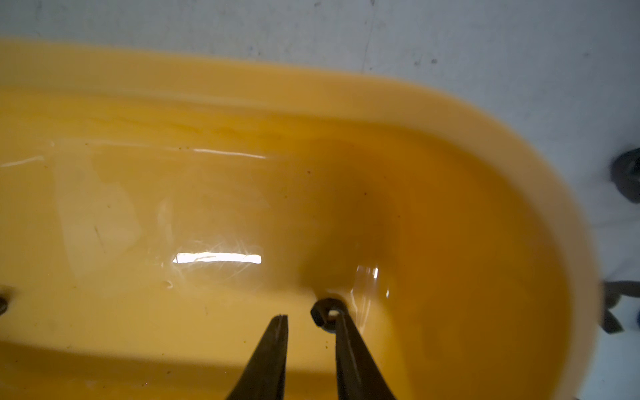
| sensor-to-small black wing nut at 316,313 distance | 11.1 cm. |
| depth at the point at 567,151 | 9.6 cm. |
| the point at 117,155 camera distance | 9.3 cm. |
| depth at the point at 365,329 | 11.7 cm. |
